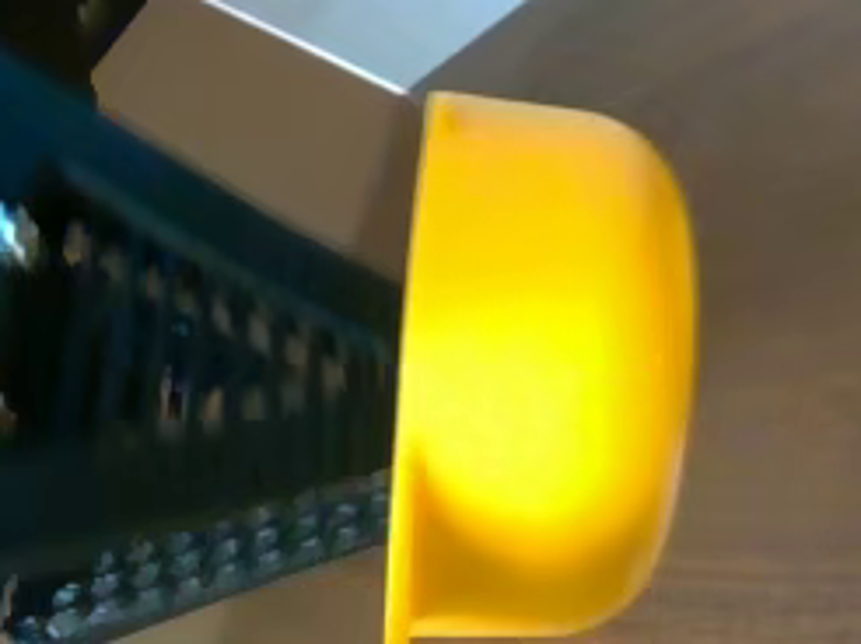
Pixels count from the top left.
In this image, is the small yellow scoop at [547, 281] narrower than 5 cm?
Yes

